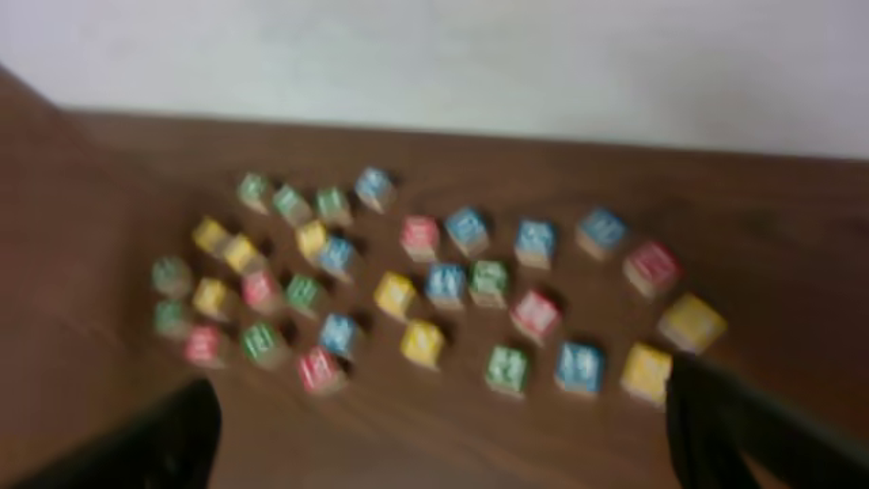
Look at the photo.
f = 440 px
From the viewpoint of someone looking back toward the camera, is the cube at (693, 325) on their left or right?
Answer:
Left
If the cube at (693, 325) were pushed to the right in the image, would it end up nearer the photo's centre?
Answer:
No
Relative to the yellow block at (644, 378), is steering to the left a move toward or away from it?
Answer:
Away from
